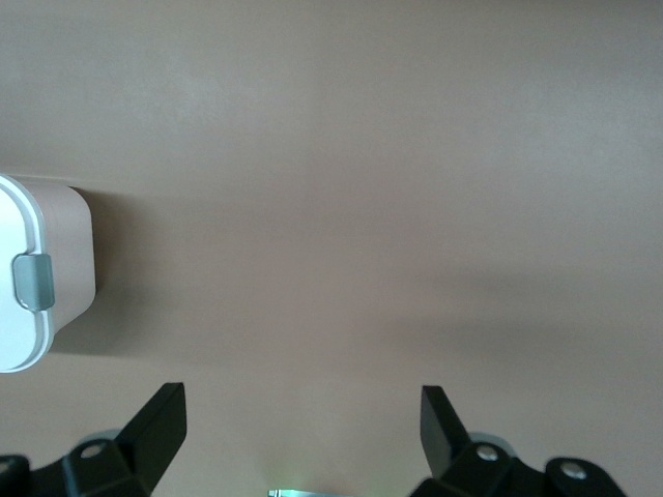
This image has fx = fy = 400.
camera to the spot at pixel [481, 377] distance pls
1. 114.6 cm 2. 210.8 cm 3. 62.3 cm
3
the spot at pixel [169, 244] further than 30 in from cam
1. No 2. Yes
1
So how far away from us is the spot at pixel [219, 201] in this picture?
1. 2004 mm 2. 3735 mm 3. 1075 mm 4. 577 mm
4
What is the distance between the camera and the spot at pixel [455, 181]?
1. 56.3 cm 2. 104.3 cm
1
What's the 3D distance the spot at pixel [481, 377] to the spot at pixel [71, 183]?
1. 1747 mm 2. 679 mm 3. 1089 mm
2
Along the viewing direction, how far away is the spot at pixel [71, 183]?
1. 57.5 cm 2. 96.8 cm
1
